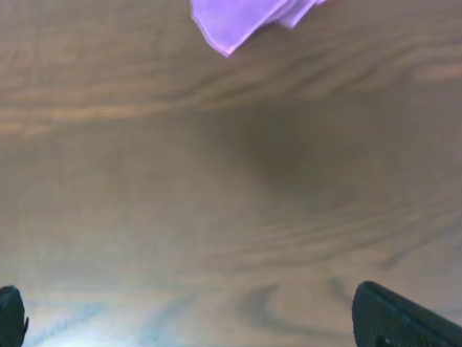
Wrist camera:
Gripper aimed at the purple cloth @ (229, 19), within 4.2 centimetres? Answer yes or no.
Answer: no
How far ahead of your fingertips is the purple cloth @ (229, 19), counting only the way the gripper faces?
Answer: 32.7 centimetres
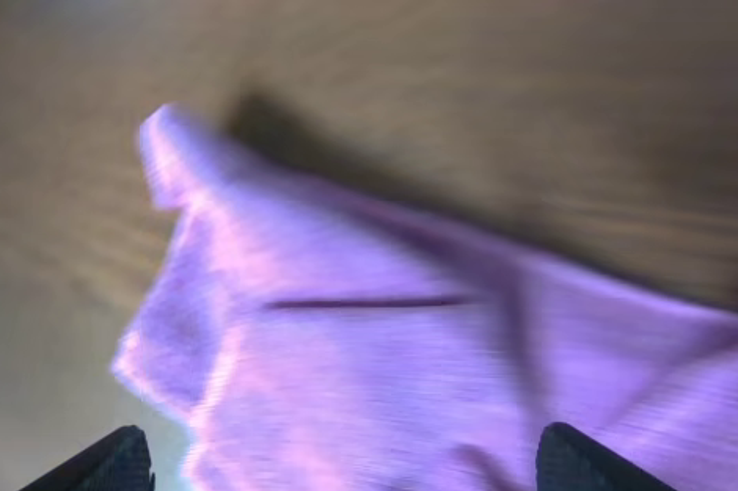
Gripper aimed at the purple cloth @ (366, 344), within 2 centimetres? Answer yes or no.
Answer: no
How far ahead of your fingertips is the purple cloth @ (366, 344), counting only the way the gripper faces?
Answer: 10.0 centimetres
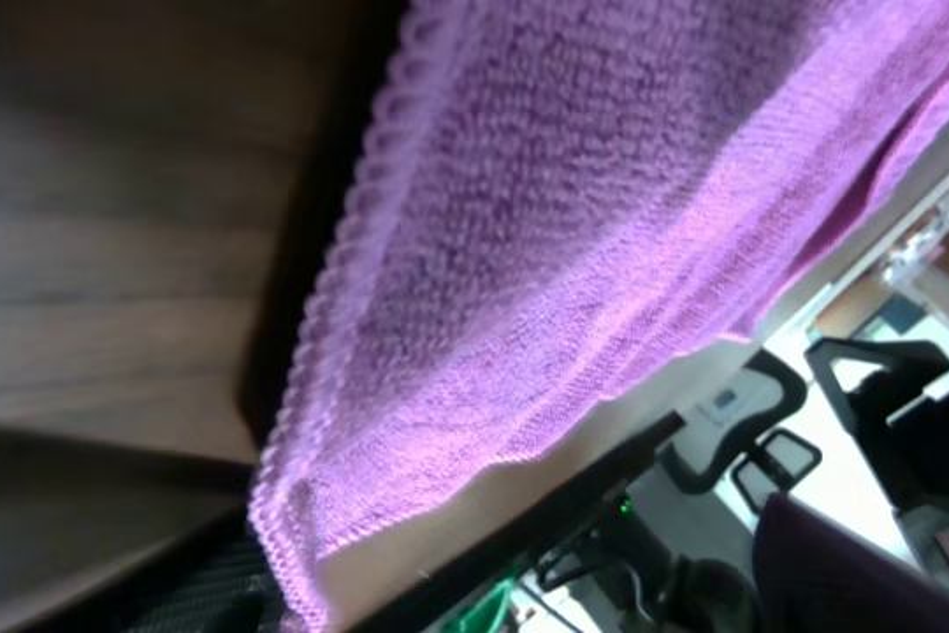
How far ahead of your fingertips is the purple cloth @ (631, 152), counting only the way the gripper faces?
Answer: 1.4 centimetres
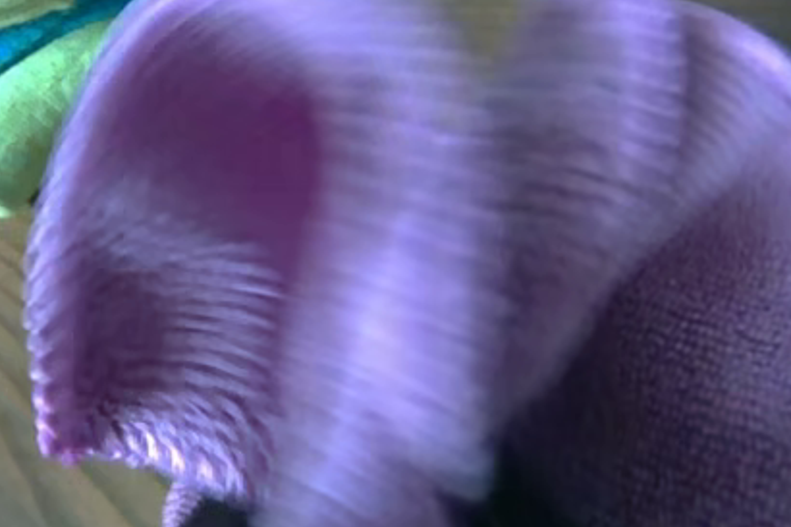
How far ahead of your fingertips is the purple cloth @ (766, 416), counting only the way the gripper faces?
Answer: 0.7 centimetres
